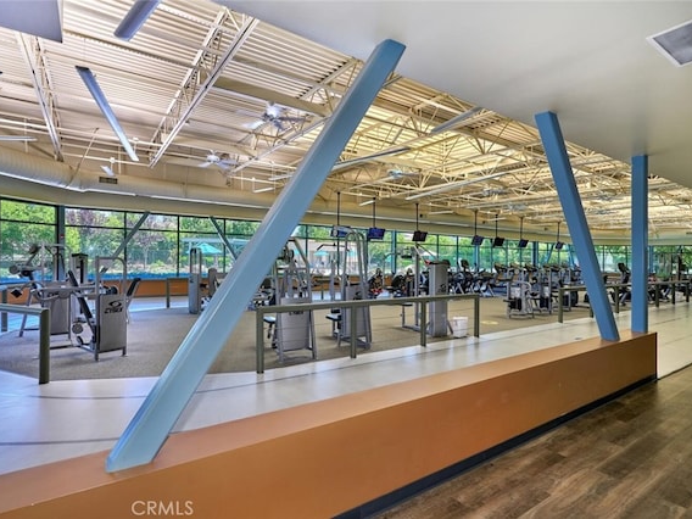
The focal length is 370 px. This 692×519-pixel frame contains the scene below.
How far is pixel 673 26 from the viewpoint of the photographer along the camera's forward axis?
2.19 metres

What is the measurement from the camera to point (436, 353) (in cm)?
435

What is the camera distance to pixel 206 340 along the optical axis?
63.6 inches

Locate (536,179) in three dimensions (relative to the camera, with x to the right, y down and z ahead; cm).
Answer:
(572, -240, 1147)

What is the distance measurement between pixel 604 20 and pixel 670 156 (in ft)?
12.0

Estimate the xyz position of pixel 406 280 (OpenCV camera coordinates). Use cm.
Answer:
(178, 64, 1125)

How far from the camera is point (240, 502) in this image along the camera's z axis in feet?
5.36

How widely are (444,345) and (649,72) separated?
132 inches

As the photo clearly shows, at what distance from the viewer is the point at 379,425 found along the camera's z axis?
2.08 m

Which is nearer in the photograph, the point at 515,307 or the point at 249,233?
the point at 515,307

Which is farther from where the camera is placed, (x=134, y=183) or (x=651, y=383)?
(x=134, y=183)

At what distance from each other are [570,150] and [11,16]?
32.3 feet

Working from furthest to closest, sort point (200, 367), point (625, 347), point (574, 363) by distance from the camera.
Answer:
1. point (625, 347)
2. point (574, 363)
3. point (200, 367)

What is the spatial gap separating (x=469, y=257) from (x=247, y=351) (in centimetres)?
1862

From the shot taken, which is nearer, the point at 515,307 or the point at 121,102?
the point at 121,102

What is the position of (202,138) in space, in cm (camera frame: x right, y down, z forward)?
(-340, -286, 874)

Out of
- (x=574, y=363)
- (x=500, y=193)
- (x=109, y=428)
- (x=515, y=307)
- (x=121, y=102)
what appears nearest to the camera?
(x=109, y=428)

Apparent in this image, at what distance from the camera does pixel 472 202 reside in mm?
15647

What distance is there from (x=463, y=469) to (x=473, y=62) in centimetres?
274

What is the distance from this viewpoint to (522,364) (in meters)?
3.02

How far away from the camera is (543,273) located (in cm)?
1116

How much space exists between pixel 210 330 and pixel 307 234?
14.4 meters

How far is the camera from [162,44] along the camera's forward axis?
191 inches
